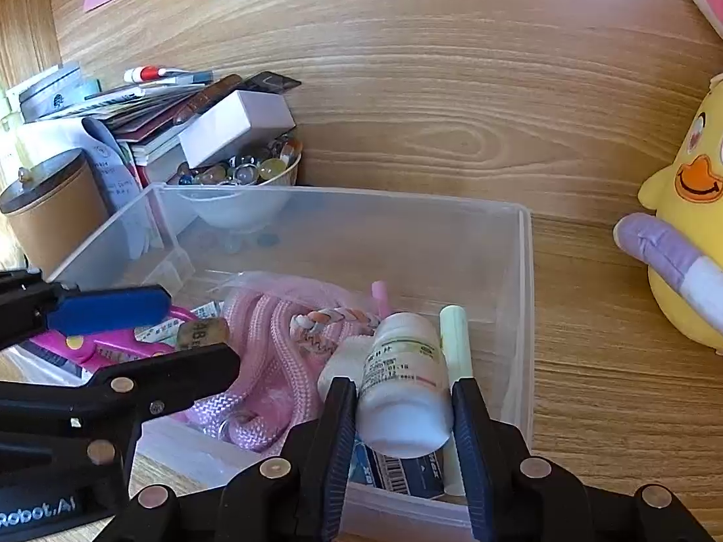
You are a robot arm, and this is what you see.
Q: i need the depth for the white bottle located at (406,400)
Use centimeters. A rough figure will do.
A: 11 centimeters
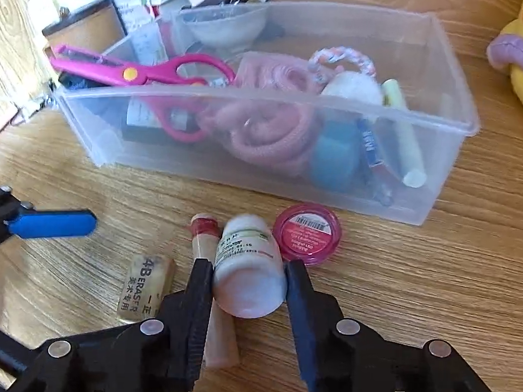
Q: i need the depth for the pink scissors located at (87,64)
Use centimeters. A rough figure will do.
A: 17 centimeters
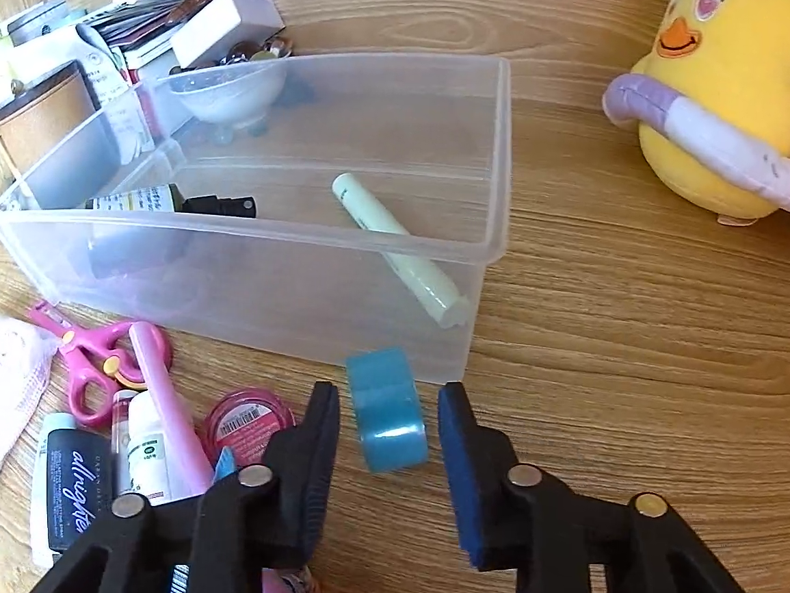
Q: i need the depth for the pink pen located at (185,454)
Use centimeters. A rough figure will do.
A: 11 centimeters
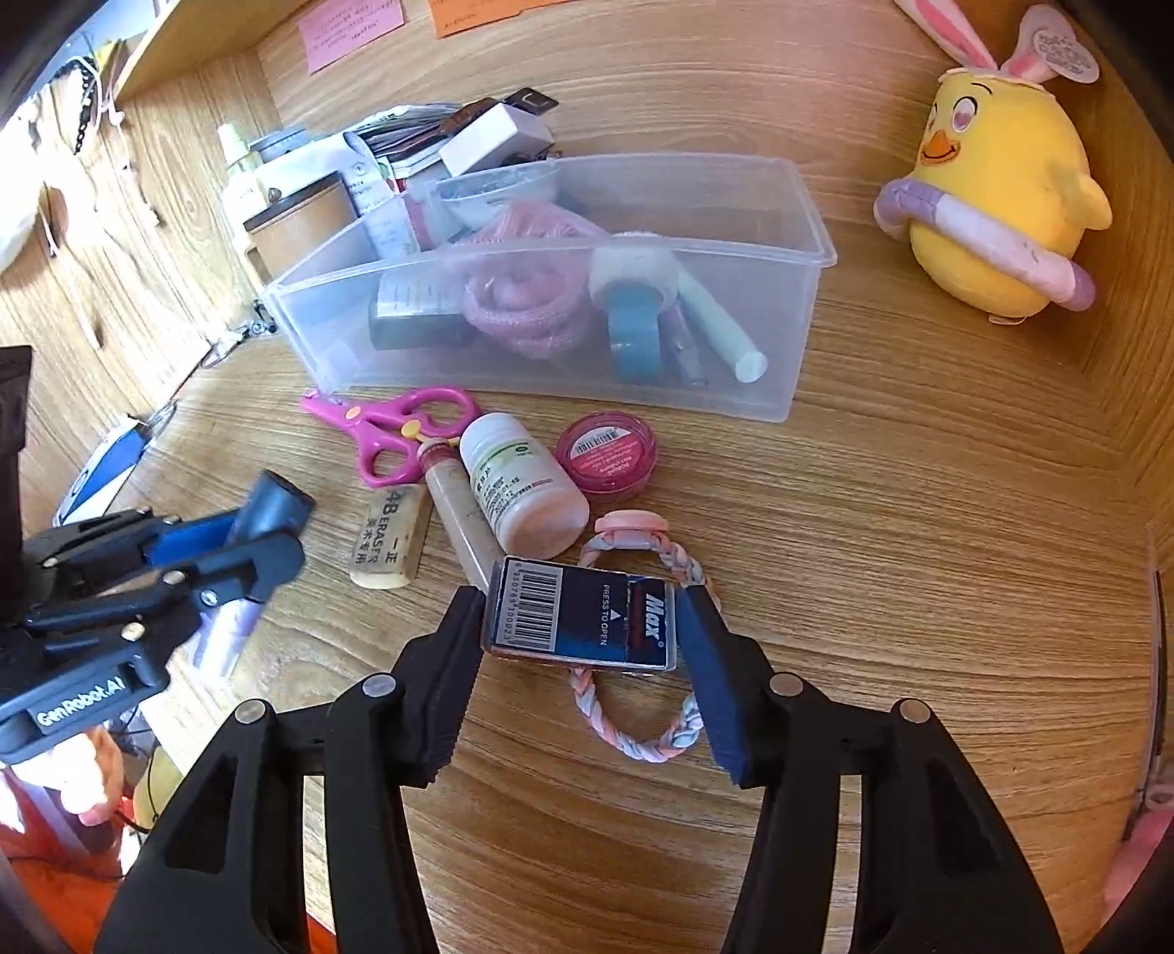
Q: i need the depth for the white pill bottle
Use centimeters. A rough figure will do.
A: 13 centimeters
